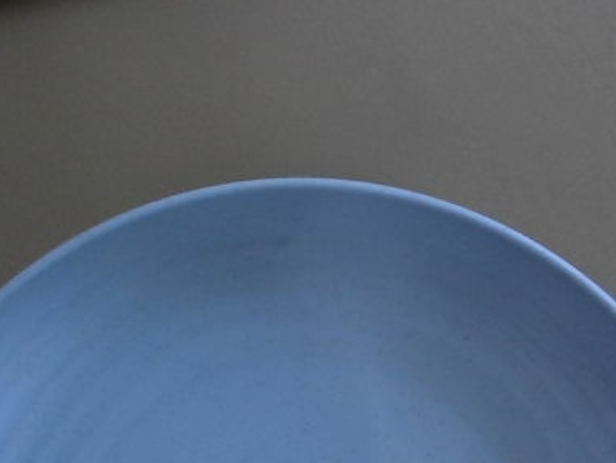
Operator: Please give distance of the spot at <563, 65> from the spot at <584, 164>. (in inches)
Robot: About 1.2 in apart.
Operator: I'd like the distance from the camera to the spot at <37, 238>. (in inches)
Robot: The camera is 8.4 in from the spot at <37, 238>.
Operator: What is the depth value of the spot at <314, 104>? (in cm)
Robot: Approximately 22.3 cm.
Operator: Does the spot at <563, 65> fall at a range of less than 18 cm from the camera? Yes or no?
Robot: no
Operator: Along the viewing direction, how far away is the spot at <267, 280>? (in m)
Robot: About 0.207 m from the camera.
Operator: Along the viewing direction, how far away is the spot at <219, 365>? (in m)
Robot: I'd say 0.208 m.
